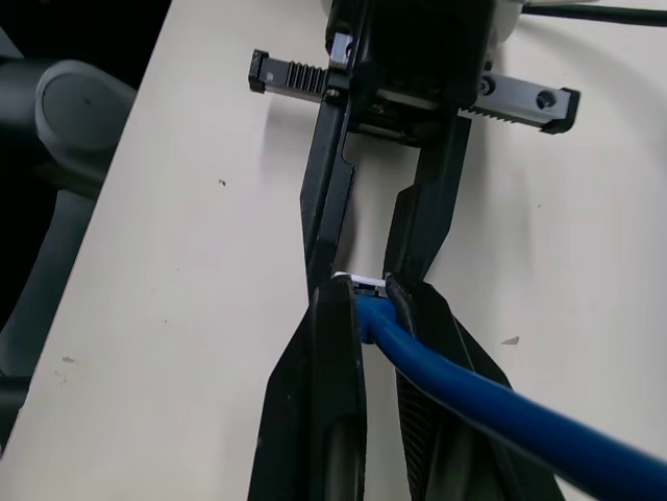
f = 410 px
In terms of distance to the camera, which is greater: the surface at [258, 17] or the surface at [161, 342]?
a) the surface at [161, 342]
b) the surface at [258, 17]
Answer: b)
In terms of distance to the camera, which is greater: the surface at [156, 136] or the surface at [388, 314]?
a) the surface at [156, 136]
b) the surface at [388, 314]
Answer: a)
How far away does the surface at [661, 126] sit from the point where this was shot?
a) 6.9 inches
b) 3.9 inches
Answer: a)
